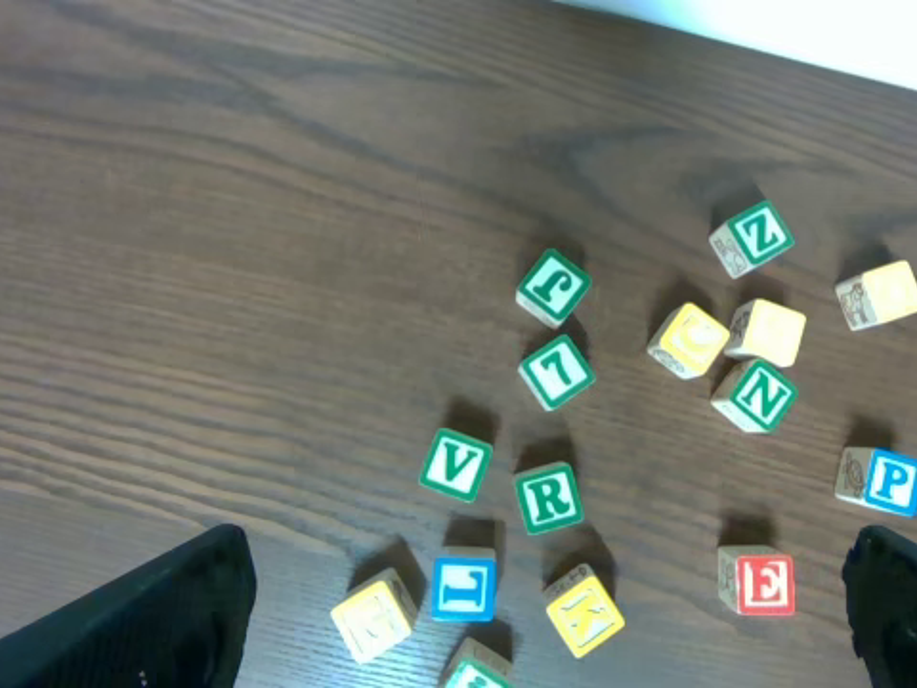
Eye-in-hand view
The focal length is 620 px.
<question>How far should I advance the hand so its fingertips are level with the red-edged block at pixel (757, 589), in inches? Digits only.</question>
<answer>6.3</answer>
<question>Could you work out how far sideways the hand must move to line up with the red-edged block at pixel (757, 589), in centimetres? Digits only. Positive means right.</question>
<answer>11.1</answer>
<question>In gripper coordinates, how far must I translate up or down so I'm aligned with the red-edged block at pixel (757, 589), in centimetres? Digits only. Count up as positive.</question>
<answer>-18.3</answer>
